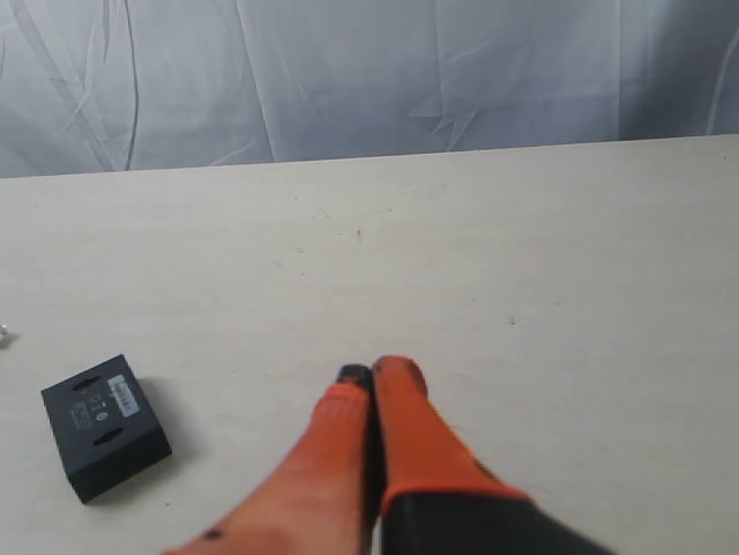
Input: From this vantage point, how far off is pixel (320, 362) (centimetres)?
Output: That's 39.6 cm.
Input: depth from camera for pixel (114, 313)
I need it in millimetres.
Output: 473 mm, roughly.
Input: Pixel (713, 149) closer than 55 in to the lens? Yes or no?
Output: Yes.
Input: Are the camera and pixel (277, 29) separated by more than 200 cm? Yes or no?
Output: No.
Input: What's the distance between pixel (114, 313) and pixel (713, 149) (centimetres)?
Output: Just about 61.5 cm.
